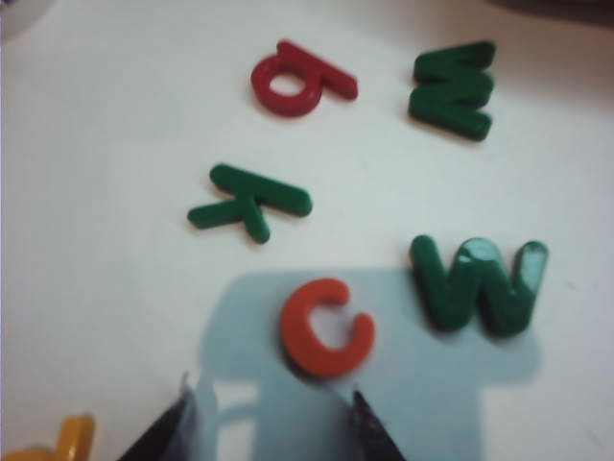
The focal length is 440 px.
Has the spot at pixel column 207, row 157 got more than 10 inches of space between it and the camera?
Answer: nope
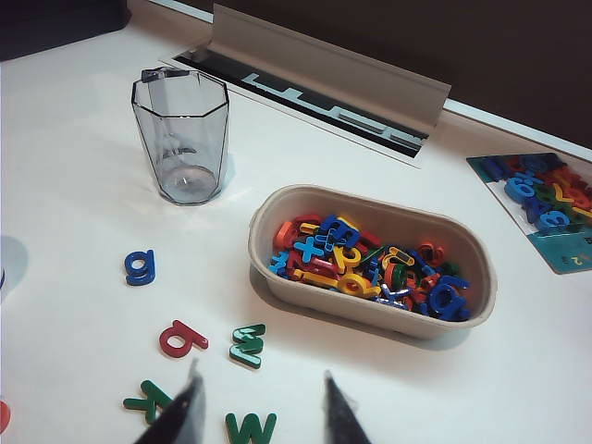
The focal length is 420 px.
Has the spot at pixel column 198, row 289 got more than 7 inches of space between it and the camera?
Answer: yep
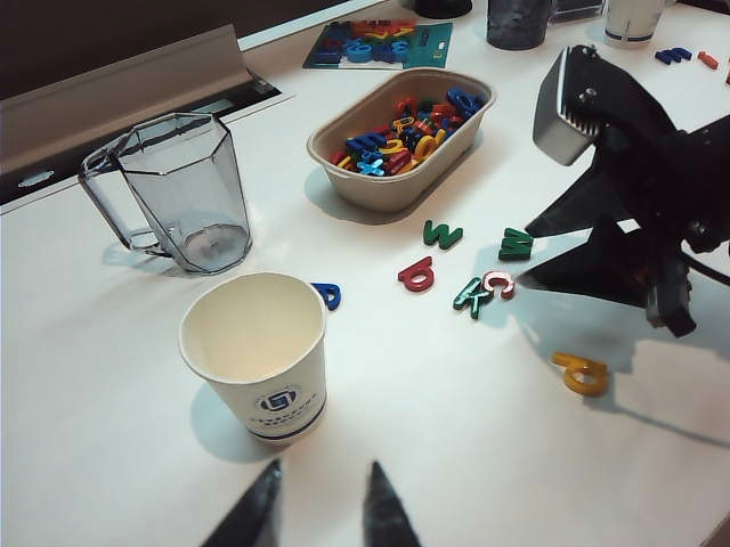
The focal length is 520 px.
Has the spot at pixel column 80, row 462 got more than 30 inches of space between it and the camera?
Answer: nope
